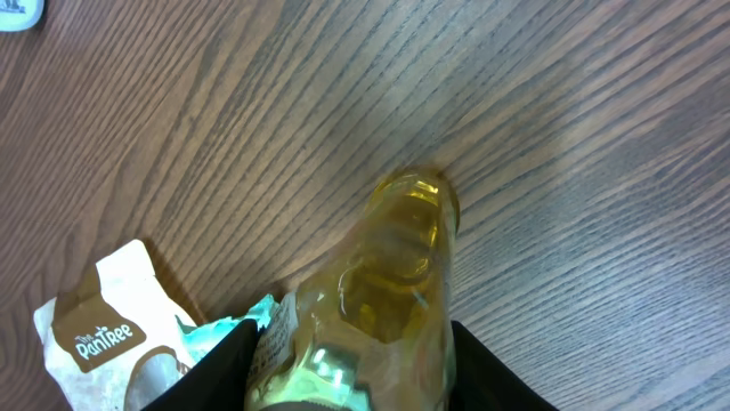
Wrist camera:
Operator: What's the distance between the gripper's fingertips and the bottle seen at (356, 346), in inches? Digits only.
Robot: 1
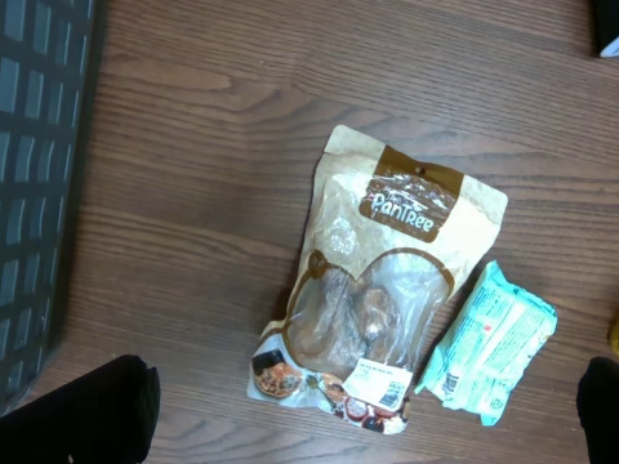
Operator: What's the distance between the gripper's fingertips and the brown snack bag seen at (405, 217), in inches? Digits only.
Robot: 10
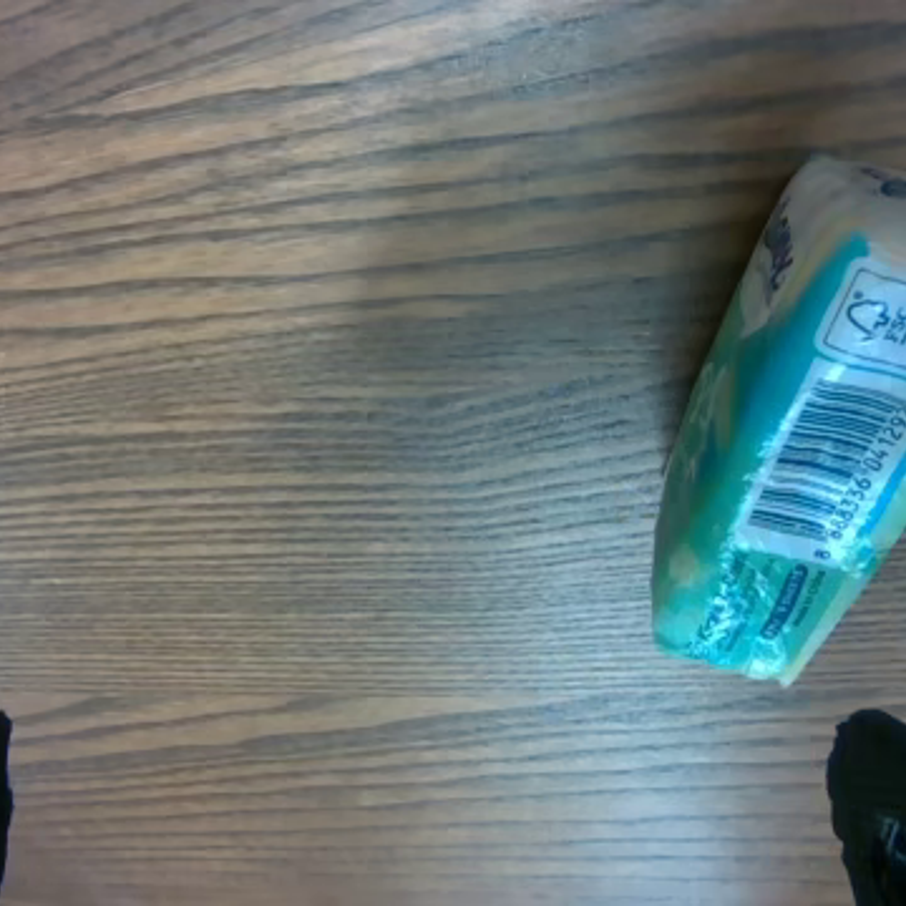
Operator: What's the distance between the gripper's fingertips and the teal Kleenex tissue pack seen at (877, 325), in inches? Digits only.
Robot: 3
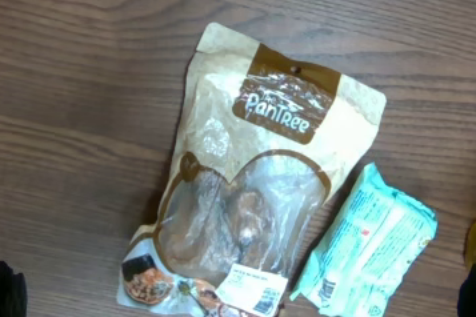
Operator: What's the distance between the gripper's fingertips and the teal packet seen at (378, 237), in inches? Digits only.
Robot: 11
